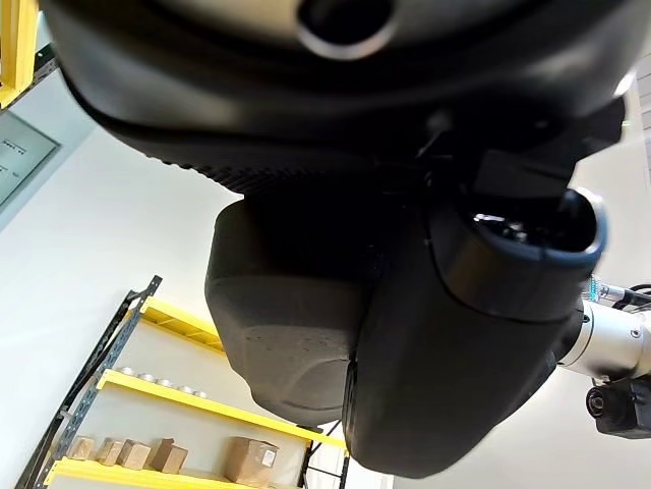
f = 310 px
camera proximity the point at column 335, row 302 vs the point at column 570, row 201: The point at column 570, row 201
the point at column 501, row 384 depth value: 70 millimetres
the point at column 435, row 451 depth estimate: 87 millimetres
